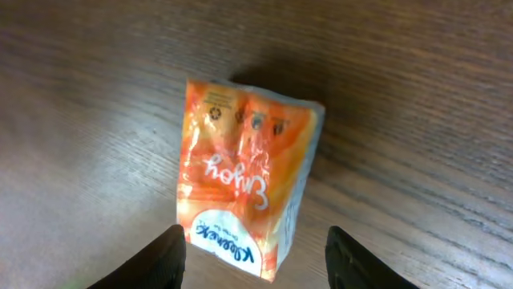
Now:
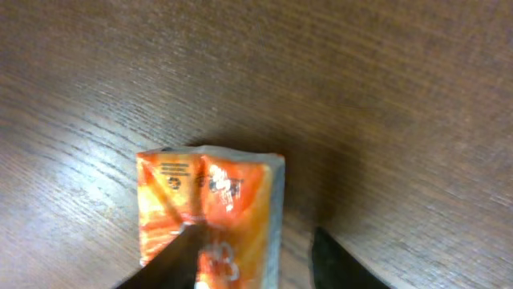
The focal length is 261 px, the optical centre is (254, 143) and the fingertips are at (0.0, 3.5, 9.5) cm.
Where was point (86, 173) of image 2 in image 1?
[133, 116]
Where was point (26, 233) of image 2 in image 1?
[93, 178]
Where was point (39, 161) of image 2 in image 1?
[94, 113]
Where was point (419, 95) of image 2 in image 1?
out of view
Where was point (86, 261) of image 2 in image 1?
[145, 195]
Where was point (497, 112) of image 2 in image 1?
out of view
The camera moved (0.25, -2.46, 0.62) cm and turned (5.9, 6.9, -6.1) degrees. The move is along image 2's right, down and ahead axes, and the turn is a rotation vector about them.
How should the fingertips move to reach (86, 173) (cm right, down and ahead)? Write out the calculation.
In image 1: (133, 116)
Lens distortion: small
With the camera's turn undone = (133, 116) rotated by (-5.9, -6.9, 6.1) degrees = (96, 127)
Disparity in y = 127 - 173 = -46 px
Pixels from centre = 127 - 143 = -16 px
Depth = (focal length * move down - pixels from centre * move ahead) / disparity = (261 * (-2.46) - (-16) * 0.62) / (-46) = (-642.06 - (-9.92)) / (-46) = -632.14 / (-46) = 13.7 cm
Right of the camera = (x - centre x) * depth / focal length = (86 - 254) * 13.7 / 261 = -8.8 cm
Down from the camera = (y - centre y) * depth / focal length = (173 - 143) * 13.7 / 261 = 1.6 cm
Offset = (right, down, depth) - fingertips = (-8.8, 1.6, 13.7) - (0.0, 3.5, 9.5) = (-8.8, -1.9, 4.2) cm
Between the fingers? no
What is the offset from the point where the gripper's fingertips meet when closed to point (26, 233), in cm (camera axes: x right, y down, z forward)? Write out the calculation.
In image 1: (93, 178)
Lens distortion: small
With the camera's turn undone = (93, 178) rotated by (-5.9, -6.9, 6.1) degrees = (38, 189)
Disparity in y = 189 - 233 = -44 px
Pixels from centre = 189 - 143 = 46 px
Depth = (focal length * move down - pixels from centre * move ahead) / disparity = (261 * (-2.46) - 46 * 0.62) / (-44) = (-642.06 - 28.52) / (-44) = -670.58 / (-44) = 15.2 cm
Right of the camera = (x - centre x) * depth / focal length = (26 - 254) * 15.2 / 261 = -13.3 cm
Down from the camera = (y - centre y) * depth / focal length = (233 - 143) * 15.2 / 261 = 5.2 cm
Offset = (right, down, depth) - fingertips = (-13.3, 5.2, 15.2) - (0.0, 3.5, 9.5) = (-13.3, 1.7, 5.7) cm
Between the fingers? no
